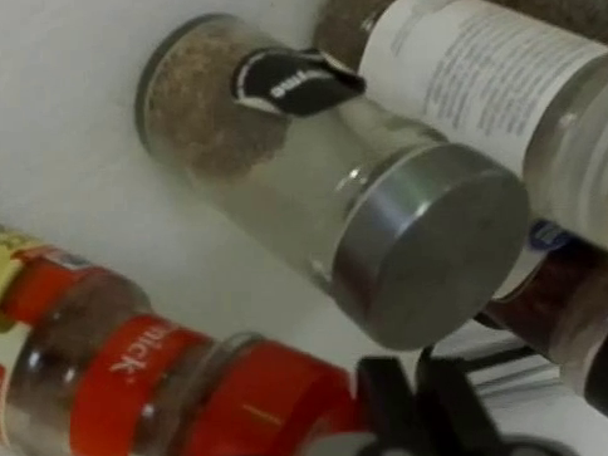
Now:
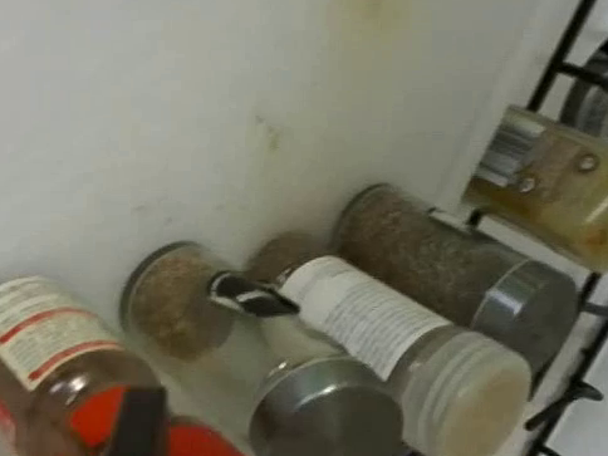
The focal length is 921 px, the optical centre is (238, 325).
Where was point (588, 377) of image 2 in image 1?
out of view
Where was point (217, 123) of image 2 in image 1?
out of view
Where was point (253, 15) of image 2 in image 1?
out of view
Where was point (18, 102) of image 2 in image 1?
out of view
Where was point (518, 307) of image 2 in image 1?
out of view
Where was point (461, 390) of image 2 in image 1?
out of view
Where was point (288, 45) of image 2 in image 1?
out of view
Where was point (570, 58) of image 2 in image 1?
out of view
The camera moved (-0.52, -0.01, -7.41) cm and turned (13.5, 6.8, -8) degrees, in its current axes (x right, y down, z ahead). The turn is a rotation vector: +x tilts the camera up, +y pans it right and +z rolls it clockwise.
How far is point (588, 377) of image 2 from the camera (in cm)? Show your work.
Same point in image 1: out of view, so can't triangulate
Depth by eye ~ 70.4 cm
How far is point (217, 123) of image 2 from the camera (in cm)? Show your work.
Same point in image 1: out of view, so can't triangulate
Depth by eye ~ 30.6 cm
